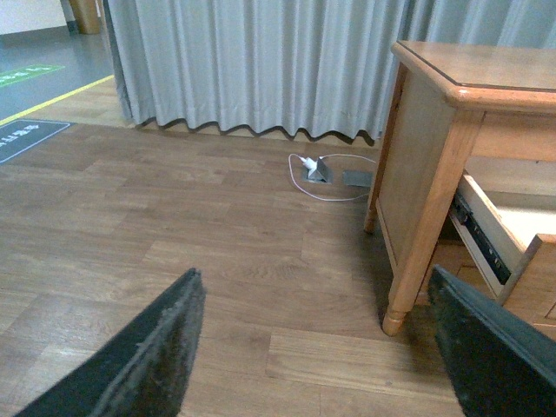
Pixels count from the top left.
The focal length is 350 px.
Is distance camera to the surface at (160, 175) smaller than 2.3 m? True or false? True
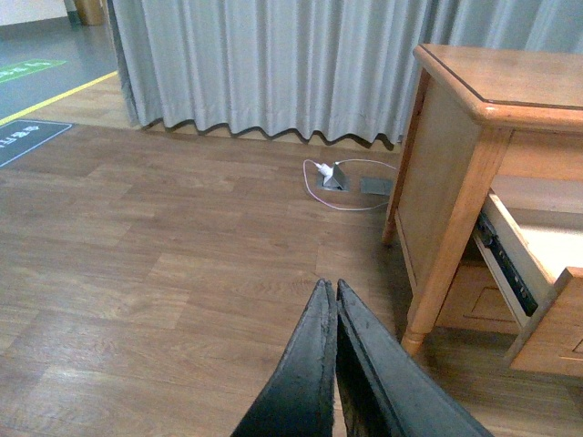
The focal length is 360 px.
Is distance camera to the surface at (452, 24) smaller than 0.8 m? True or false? False
